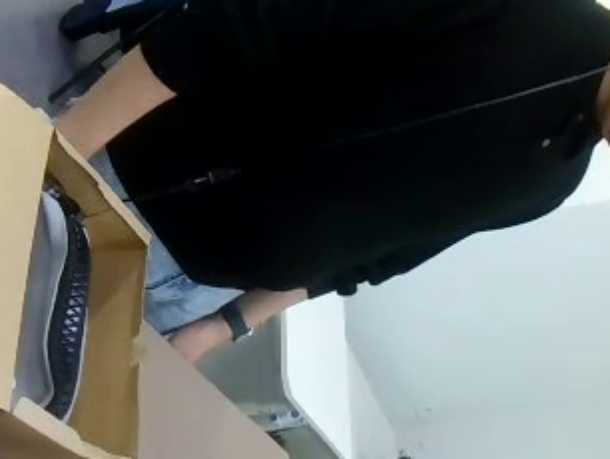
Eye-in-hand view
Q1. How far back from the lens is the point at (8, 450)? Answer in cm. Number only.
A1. 50.1

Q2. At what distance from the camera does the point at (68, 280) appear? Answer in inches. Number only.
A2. 22.2

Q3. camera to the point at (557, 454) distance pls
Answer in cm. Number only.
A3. 366.8

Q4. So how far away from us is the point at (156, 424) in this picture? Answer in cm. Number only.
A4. 80.4

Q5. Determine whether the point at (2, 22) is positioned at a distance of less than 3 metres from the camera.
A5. Yes

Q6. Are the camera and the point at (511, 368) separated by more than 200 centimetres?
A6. Yes

